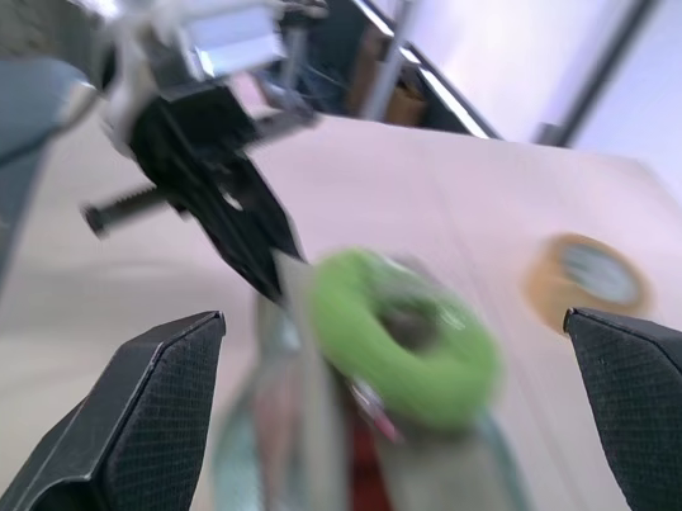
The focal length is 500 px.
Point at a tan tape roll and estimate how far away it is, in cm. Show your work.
Position in the image: (577, 273)
Endpoints: (526, 292), (635, 266)
Span in the image = sqrt((635 - 526)^2 + (292 - 266)^2) = 112 px
Actual span: about 11.0 cm
Distance = focal length * actual span / span in the image = 500 * 11.0 / 112 = 49.1 cm
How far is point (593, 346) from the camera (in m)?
0.092
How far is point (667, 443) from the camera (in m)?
0.071
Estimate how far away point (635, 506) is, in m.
0.080
